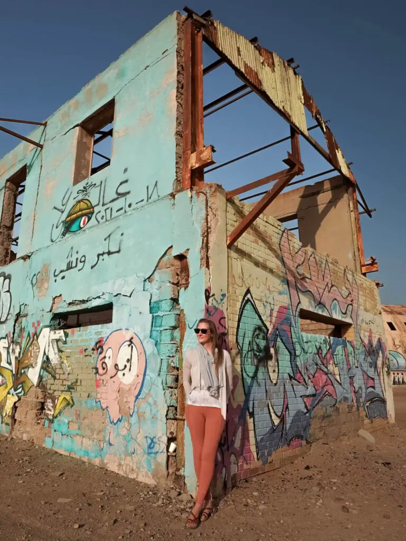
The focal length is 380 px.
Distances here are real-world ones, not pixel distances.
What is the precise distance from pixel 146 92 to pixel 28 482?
5.22 m

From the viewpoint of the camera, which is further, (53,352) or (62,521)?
(53,352)

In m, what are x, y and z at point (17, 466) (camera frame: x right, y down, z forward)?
(-2.38, 2.52, 4.82)

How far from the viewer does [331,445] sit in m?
5.94

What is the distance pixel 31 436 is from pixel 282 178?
5426mm

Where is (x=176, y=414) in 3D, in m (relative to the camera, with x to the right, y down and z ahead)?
(-0.28, 1.52, 3.96)

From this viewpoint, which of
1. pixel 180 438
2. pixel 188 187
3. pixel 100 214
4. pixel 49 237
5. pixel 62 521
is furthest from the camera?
pixel 49 237

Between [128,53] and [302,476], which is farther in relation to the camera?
[128,53]

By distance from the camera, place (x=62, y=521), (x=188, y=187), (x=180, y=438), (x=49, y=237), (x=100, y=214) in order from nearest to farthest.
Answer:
1. (x=62, y=521)
2. (x=180, y=438)
3. (x=188, y=187)
4. (x=100, y=214)
5. (x=49, y=237)

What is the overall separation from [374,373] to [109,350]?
6.07 meters

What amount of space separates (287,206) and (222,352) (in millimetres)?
7119

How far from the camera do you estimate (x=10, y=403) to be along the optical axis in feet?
21.8

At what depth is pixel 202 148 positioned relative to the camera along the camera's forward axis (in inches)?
179

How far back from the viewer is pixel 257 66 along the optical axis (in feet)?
19.2

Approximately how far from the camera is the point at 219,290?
162 inches

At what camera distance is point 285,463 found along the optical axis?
4805mm

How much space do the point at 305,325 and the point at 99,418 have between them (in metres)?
4.88

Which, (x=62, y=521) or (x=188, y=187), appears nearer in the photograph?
(x=62, y=521)

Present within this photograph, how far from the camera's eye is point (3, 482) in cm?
423

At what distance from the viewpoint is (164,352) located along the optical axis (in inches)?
164

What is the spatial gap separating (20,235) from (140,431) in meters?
5.07

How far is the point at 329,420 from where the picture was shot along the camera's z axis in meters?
6.11

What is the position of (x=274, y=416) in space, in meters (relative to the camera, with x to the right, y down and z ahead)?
(0.90, 1.84, 4.73)
